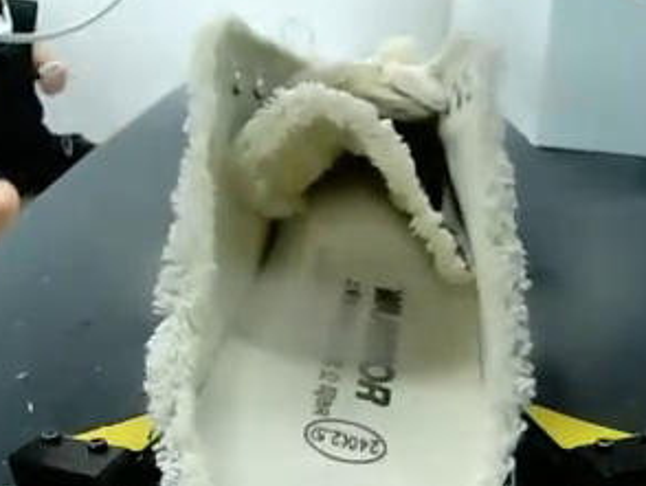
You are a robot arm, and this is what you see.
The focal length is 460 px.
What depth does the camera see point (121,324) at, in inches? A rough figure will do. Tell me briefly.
Point (121,324) sits 7 inches from the camera.

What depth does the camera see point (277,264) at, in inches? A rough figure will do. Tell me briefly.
Point (277,264) sits 6 inches from the camera.

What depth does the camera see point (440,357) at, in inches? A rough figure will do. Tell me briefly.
Point (440,357) sits 4 inches from the camera.

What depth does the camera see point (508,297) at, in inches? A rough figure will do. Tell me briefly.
Point (508,297) sits 3 inches from the camera.

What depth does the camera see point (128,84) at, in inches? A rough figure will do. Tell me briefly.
Point (128,84) sits 60 inches from the camera.

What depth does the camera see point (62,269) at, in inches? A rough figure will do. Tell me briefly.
Point (62,269) sits 8 inches from the camera.

